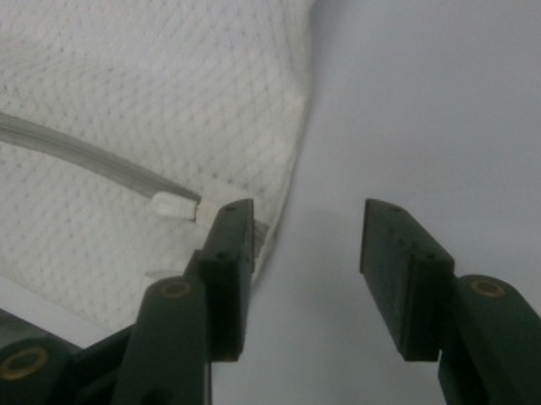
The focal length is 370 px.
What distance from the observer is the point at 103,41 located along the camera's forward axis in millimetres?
164

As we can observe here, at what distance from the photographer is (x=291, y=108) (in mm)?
147

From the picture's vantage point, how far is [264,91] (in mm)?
149

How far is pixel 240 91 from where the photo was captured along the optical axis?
151mm

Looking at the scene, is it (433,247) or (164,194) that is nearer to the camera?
(433,247)

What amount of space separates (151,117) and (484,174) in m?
0.135

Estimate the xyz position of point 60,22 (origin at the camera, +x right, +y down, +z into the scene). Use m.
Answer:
(-0.096, -0.083, 0.168)

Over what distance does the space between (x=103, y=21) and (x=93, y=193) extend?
3.04 inches

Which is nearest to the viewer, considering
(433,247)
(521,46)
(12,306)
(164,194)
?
(433,247)

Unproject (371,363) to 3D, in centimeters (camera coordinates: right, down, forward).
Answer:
(4.0, 6.5, 14.7)

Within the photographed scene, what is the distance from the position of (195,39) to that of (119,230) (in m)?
0.091

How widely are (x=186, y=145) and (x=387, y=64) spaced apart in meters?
0.086

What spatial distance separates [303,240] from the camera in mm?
152

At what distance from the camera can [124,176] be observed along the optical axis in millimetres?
166

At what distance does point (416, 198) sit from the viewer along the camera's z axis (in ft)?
0.459

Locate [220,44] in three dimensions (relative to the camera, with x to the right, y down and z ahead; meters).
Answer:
(-0.021, -0.065, 0.152)

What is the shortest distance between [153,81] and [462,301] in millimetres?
145

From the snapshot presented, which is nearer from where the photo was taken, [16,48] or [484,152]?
[484,152]

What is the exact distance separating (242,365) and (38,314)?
110mm

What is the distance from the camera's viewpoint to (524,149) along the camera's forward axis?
0.423ft

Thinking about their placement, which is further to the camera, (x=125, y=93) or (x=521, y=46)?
(x=125, y=93)

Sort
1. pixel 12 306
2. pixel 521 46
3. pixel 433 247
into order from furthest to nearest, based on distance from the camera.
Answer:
pixel 12 306, pixel 521 46, pixel 433 247

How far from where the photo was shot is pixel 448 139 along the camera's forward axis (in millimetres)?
135
